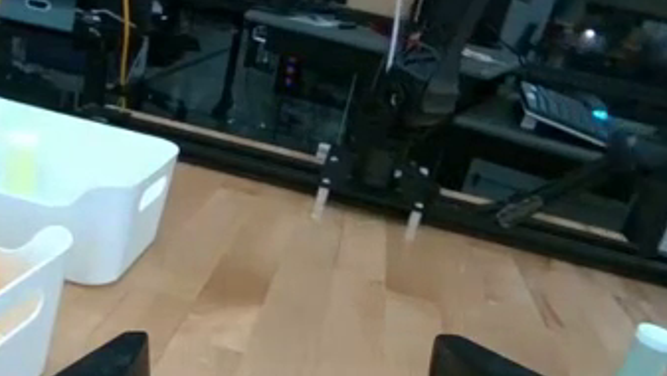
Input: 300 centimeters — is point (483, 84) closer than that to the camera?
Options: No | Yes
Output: Yes
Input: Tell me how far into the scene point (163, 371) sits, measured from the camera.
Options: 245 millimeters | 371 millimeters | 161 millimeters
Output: 371 millimeters
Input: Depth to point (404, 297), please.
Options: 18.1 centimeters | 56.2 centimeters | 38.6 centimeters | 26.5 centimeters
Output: 56.2 centimeters
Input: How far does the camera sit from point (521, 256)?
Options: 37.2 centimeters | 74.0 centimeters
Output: 74.0 centimeters
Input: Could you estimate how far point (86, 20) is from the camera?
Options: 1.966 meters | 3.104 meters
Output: 1.966 meters
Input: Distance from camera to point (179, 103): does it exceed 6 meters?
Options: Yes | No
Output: No
